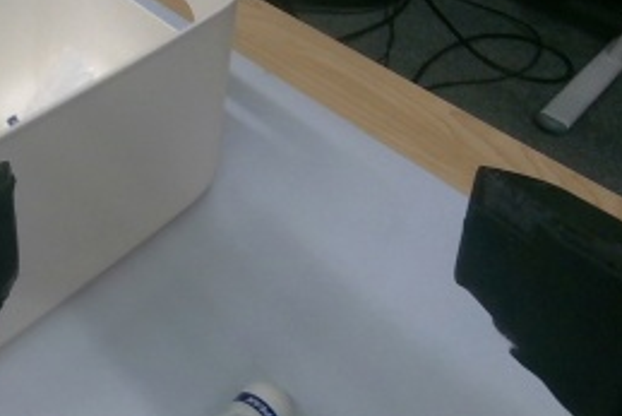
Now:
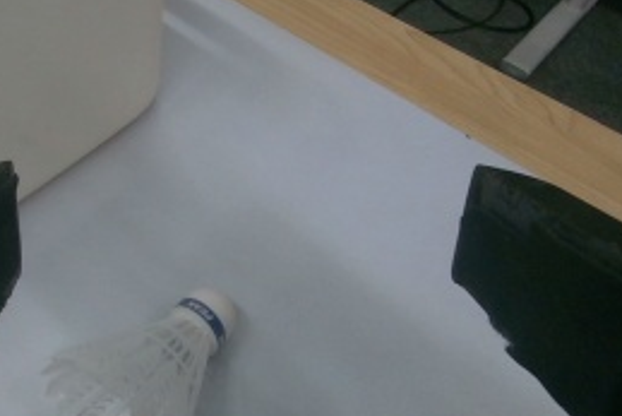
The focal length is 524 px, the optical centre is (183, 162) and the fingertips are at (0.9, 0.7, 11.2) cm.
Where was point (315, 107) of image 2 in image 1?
[363, 192]
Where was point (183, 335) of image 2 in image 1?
out of view
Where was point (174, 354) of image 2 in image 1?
out of view
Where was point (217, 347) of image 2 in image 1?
out of view
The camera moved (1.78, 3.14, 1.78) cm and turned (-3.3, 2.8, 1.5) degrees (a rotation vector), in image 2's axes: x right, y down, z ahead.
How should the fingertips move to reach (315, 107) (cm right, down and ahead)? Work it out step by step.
Same point in image 1: (363, 192)
Lens distortion: small
Corrected for the turn = (363, 192) rotated by (3.3, -2.8, -1.5) degrees = (335, 157)
Disparity in y = 157 − 107 = 50 px
Pixels from centre = 157 − 162 = -5 px
Depth = (focal length × move down − pixels from centre × move ahead) ÷ disparity = (524 × 3.14 − (-5) × 1.78) ÷ 50 = (1645.36 − (-8.9)) ÷ 50 = 1654.26 ÷ 50 = 33.1 cm
Right of the camera = (x − centre x) × depth ÷ focal length = (315 − 183) × 33.1 ÷ 524 = 8.3 cm
Down from the camera = (y − centre y) × depth ÷ focal length = (107 − 162) × 33.1 ÷ 524 = -3.5 cm
Offset = (right, down, depth) − fingertips = (8.3, -3.5, 33.1) − (0.9, 0.7, 11.2) = (7.4, -4.2, 21.9) cm
Between the fingers? no
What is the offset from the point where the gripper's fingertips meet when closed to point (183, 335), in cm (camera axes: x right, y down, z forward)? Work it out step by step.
Same point in image 1: out of view, so can't triangulate
Estimated depth ≈ 21.0 cm
Right of the camera = (x − centre x) × depth ÷ focal length = (183 − 183) × 21.0 ÷ 524 = 0.0 cm
Down from the camera = (y − centre y) × depth ÷ focal length = (335 − 162) × 21.0 ÷ 524 = 6.9 cm
Offset = (right, down, depth) − fingertips = (0.0, 6.9, 21.0) − (0.9, 0.7, 11.2) = (-0.9, 6.2, 9.8) cm
Between the fingers? no
